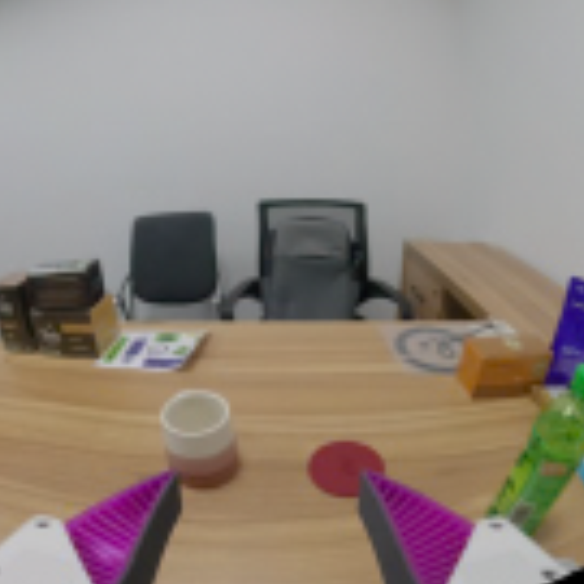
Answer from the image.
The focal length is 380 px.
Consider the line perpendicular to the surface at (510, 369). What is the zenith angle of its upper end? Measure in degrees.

About 87 degrees.

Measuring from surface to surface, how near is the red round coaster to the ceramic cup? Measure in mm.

About 81 millimetres.

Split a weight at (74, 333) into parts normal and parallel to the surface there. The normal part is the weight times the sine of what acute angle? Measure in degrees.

About 0 degrees.

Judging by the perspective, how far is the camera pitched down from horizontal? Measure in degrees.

About 21 degrees.

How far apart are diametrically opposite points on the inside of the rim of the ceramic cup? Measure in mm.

About 67 millimetres.

